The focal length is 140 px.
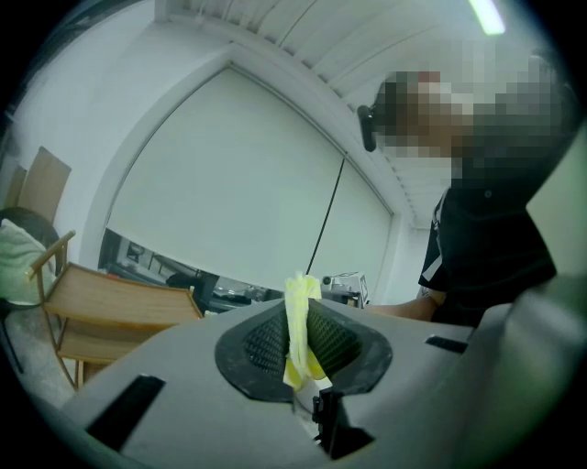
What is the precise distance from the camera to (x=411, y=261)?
2648mm

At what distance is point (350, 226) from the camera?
1714 mm

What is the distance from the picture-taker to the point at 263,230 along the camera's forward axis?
3.630 ft

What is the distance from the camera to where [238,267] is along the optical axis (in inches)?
39.69

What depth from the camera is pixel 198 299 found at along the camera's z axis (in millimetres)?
868

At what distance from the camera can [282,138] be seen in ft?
3.774

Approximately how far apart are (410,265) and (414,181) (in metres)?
1.920

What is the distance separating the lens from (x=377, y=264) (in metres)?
2.200

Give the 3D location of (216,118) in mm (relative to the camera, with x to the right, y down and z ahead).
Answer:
(-626, -915, 835)

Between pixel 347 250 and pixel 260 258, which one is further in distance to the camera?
pixel 347 250

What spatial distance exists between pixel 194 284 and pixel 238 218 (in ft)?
2.351

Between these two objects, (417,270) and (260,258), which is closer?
(260,258)

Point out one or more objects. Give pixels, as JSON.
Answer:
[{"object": "cloth", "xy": [301, 291]}, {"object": "shelf", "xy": [118, 307]}]

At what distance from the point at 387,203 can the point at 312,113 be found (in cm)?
200.7

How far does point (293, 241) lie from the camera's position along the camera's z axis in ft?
4.135

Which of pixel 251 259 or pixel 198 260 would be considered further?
pixel 251 259

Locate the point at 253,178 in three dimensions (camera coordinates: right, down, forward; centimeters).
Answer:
(-33.2, -43.6, 104.2)

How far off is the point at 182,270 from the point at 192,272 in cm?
11.0
